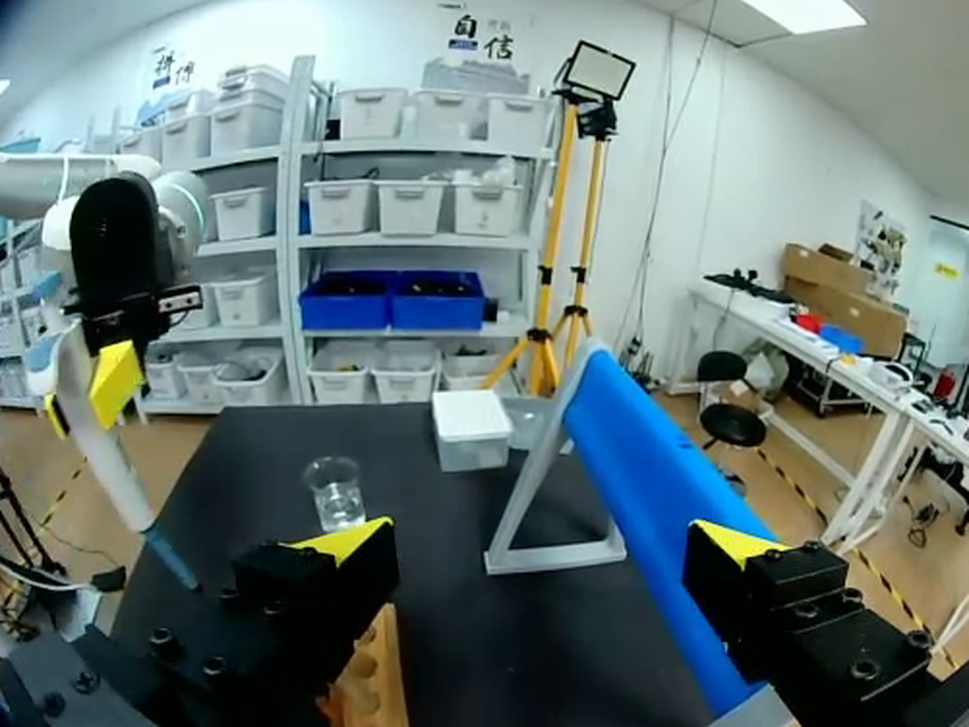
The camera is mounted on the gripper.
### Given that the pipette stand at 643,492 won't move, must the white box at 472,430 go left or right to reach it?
right

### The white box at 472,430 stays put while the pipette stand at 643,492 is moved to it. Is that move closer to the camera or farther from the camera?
farther

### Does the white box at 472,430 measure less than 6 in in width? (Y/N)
Y

